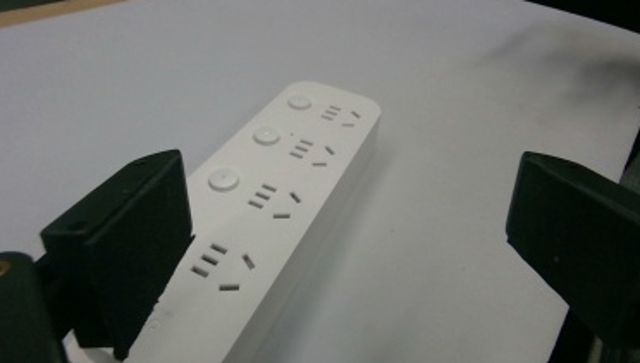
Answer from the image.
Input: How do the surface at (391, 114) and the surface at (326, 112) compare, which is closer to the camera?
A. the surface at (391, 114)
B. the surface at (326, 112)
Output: B. the surface at (326, 112)
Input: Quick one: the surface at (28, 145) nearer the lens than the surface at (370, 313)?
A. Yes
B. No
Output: B. No
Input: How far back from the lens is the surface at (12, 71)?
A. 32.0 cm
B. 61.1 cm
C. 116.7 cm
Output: A. 32.0 cm
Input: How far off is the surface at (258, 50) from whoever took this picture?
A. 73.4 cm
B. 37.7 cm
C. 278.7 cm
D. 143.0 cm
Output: B. 37.7 cm
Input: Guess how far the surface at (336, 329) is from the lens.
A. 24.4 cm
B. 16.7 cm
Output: B. 16.7 cm
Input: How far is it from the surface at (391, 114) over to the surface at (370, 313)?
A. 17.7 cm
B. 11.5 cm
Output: A. 17.7 cm
